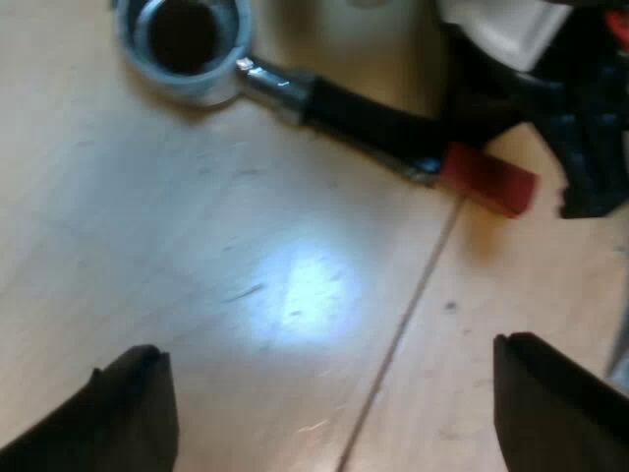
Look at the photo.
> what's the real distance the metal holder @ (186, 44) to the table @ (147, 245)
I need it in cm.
10 cm.
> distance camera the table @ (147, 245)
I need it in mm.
283 mm.
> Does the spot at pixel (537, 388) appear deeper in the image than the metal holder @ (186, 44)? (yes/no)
No.
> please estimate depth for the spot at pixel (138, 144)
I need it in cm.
29 cm.
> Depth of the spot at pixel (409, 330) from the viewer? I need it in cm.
29 cm.
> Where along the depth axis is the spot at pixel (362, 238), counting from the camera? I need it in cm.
30 cm.
